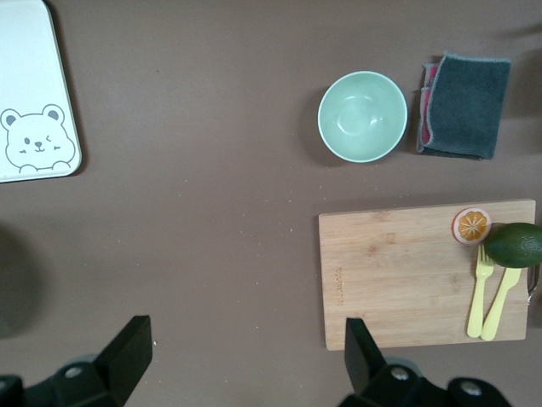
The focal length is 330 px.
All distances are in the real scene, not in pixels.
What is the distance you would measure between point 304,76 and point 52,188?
444 mm

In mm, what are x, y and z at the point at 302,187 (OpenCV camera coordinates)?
(50, -25, 517)

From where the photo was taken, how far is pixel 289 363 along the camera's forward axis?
58.1cm

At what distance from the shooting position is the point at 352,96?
18.44 inches

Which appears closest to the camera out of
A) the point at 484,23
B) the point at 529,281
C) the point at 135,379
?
the point at 135,379

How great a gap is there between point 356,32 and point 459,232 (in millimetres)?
335

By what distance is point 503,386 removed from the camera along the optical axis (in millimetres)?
566

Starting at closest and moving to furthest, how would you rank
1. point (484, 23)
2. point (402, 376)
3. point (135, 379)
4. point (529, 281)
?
point (402, 376)
point (135, 379)
point (484, 23)
point (529, 281)

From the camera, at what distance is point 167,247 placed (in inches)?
21.65

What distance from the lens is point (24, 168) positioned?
0.53 metres

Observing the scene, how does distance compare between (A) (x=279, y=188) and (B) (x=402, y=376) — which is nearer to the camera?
(B) (x=402, y=376)

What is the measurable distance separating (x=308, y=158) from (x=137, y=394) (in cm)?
53.8

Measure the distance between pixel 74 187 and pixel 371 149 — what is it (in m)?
0.47

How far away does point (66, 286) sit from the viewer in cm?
57.5

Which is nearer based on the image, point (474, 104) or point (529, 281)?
point (474, 104)

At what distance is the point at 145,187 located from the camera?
20.93 inches

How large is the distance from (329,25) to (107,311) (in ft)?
1.94

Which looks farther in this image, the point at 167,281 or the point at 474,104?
the point at 167,281

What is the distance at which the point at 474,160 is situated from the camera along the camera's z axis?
0.49m

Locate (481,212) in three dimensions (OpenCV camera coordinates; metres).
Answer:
(0.318, 0.013, 0.493)

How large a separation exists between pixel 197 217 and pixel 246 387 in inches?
12.93

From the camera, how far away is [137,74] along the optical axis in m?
0.50

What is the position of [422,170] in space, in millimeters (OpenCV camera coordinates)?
(232, -51, 502)
